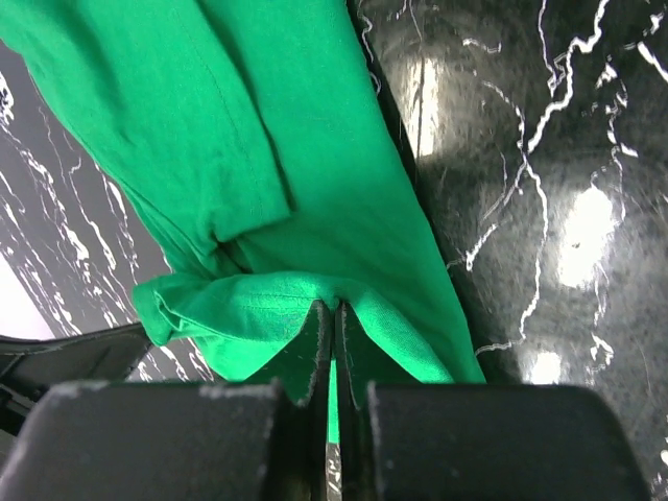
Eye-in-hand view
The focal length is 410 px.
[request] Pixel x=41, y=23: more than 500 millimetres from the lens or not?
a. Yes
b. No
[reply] b
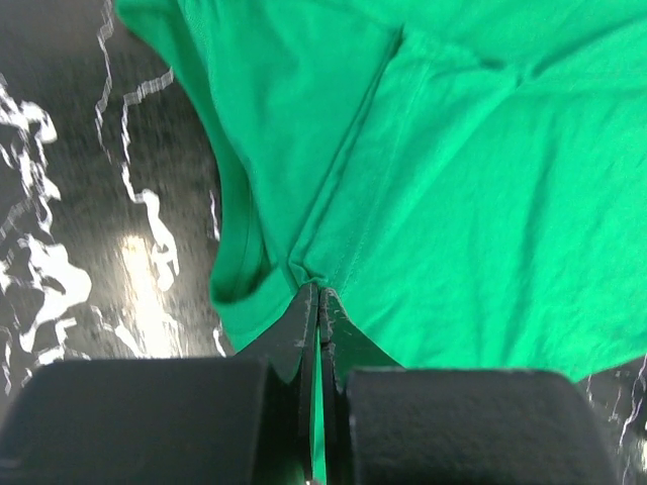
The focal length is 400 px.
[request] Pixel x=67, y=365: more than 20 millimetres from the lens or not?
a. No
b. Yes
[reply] b
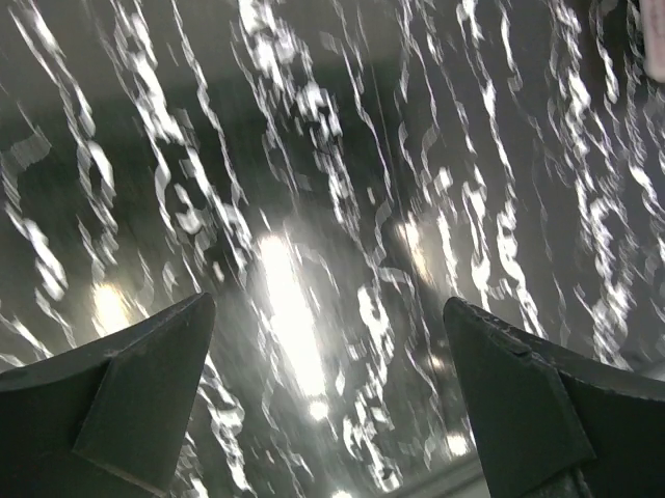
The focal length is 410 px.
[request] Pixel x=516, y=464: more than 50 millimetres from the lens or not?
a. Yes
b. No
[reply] a
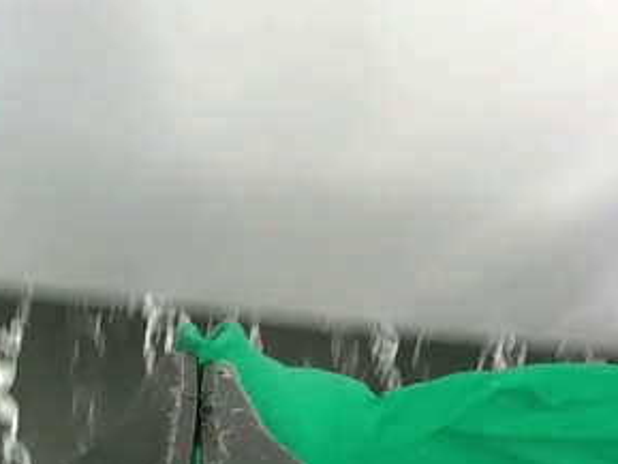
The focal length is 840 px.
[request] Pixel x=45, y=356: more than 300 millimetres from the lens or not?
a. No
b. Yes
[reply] b
